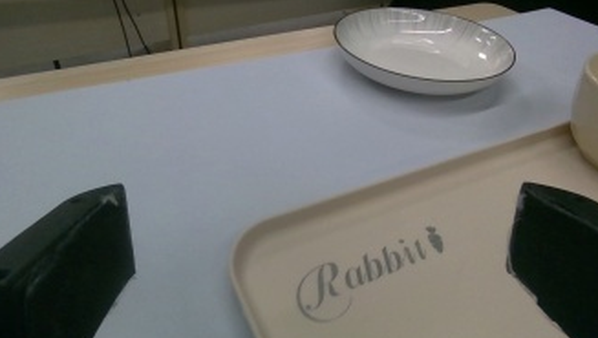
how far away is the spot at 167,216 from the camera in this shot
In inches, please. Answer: 10.0 inches
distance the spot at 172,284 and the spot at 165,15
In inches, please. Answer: 53.8 inches
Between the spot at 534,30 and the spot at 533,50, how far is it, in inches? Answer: 2.8 inches
